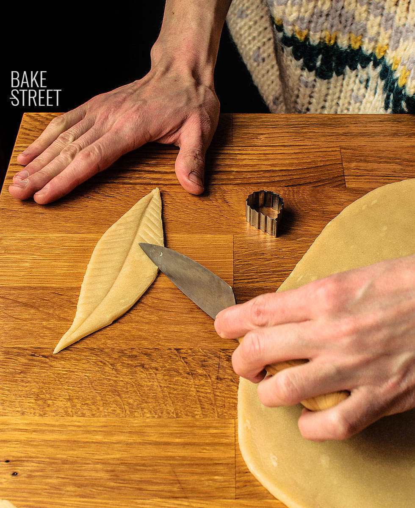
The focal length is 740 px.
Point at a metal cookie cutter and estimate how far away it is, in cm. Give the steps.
Position in the image: (265, 206)
Endpoints: (259, 190), (272, 236)
Apparent size = √((272 − 259)² + (236 − 190)²) = 48 px
True size ≈ 3.4 cm
Distance from the camera = focal length × true size / apparent size = 740 × 3.4 / 48 = 52.4 cm
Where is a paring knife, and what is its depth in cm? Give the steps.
Position in the image: (217, 302)
Endpoints: (140, 243), (334, 404)
Apparent size = √((334 − 140)² + (404 − 243)²) = 252 px
True size ≈ 16.3 cm
Distance from the camera = focal length × true size / apparent size = 740 × 16.3 / 252 = 47.9 cm
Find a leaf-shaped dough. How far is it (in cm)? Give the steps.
Position in the image: (117, 269)
Endpoints: (58, 351), (158, 190)
Apparent size = √((158 − 58)² + (351 − 190)²) = 190 px
True size ≈ 12.9 cm
Distance from the camera = focal length × true size / apparent size = 740 × 12.9 / 190 = 50.2 cm
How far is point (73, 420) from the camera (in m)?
0.441
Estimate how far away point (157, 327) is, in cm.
47.9
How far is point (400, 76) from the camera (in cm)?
61.3
